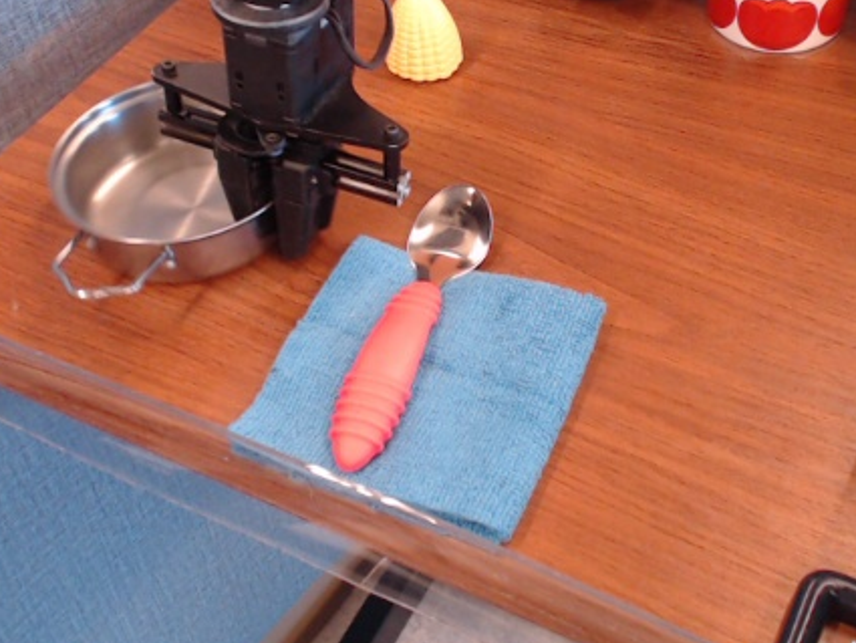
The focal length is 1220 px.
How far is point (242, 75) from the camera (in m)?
0.43
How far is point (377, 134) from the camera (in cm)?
43.7
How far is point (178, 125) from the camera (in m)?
0.47
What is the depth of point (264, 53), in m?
0.42
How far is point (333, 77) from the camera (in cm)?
45.5
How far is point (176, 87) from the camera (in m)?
0.45
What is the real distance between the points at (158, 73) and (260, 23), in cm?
7.1
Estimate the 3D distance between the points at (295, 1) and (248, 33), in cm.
2.3
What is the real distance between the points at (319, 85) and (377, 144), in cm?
3.4
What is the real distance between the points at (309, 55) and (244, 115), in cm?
3.3
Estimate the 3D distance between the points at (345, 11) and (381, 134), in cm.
5.0
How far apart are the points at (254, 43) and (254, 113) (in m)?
0.03
